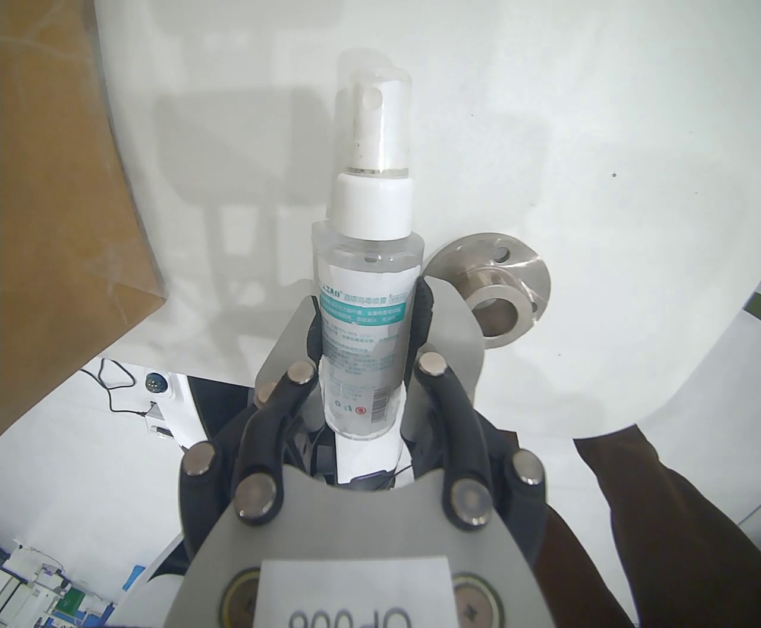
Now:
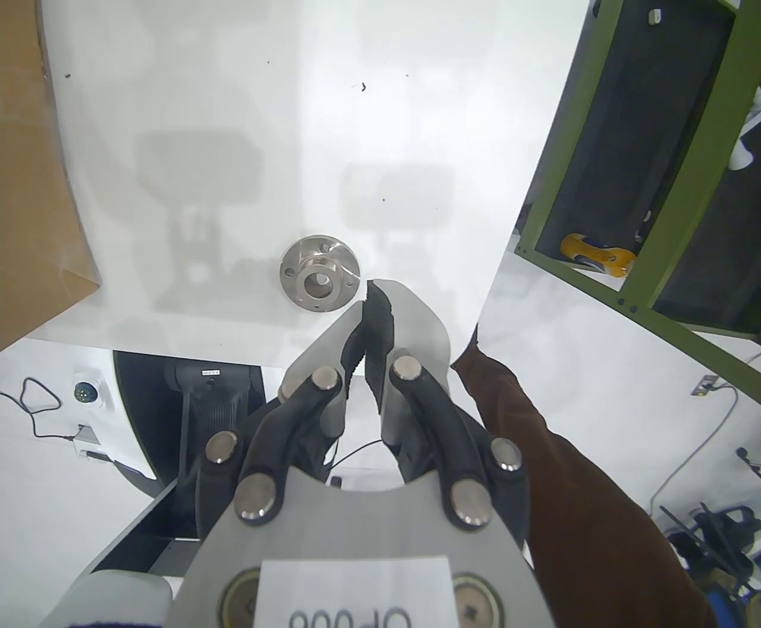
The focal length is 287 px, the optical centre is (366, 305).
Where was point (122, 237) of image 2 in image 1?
[195, 233]
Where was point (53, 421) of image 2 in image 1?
[128, 398]
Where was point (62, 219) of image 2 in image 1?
[110, 207]
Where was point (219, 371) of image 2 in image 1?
hidden
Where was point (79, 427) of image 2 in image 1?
[151, 404]
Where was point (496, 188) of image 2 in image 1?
out of view
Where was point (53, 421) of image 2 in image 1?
[127, 397]
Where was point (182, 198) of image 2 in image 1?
[283, 174]
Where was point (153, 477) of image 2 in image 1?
hidden
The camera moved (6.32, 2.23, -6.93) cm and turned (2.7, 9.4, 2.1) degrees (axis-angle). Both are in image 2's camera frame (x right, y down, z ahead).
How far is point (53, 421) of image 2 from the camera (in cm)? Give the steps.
Same point in image 1: (127, 397)
Lens distortion: too large to triangulate
Depth ≈ 103.4 cm
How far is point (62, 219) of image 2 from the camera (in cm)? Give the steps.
Same point in image 1: (110, 207)
Lens distortion: too large to triangulate
Depth ≈ 16.8 cm
